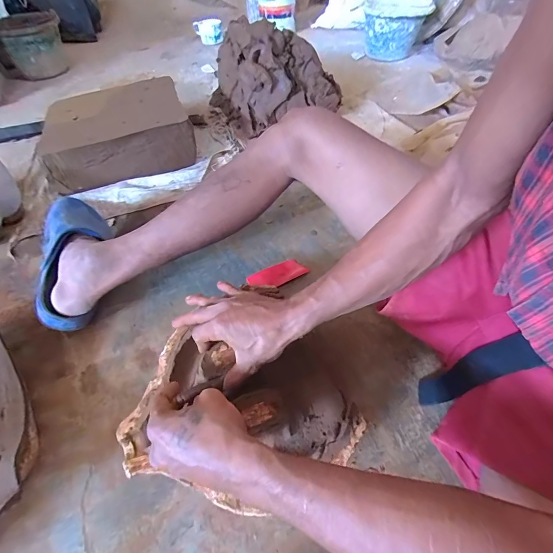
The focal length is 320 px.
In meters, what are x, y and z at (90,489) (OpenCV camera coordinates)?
(-0.231, 0.264, 0.398)

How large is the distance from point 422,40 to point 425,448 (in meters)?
1.425

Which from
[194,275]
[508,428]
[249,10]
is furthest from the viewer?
[249,10]

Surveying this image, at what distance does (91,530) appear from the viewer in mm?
372

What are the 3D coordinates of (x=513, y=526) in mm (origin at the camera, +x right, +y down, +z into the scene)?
(146, 155, 199)

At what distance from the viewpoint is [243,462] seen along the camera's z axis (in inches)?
10.51

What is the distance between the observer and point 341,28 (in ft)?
4.749

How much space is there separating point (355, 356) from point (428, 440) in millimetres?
140

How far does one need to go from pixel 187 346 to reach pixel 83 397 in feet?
0.571

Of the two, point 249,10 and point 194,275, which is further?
point 249,10

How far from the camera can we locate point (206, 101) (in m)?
1.046

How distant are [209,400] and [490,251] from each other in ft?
1.224

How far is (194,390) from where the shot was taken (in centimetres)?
40.6

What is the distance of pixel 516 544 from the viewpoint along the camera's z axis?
189 mm

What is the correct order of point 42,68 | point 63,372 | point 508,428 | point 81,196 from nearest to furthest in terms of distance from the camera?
point 508,428, point 63,372, point 81,196, point 42,68

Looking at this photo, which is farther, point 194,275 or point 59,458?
point 194,275

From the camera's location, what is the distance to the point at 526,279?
25.2cm

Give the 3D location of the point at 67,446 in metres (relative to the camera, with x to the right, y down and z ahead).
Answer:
(-0.276, 0.223, 0.422)

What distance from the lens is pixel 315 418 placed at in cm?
40.5

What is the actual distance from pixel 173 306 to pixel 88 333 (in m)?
0.138

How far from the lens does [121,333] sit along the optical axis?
20.67 inches

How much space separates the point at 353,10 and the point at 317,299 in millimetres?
1604

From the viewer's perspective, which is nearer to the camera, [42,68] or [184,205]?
[184,205]
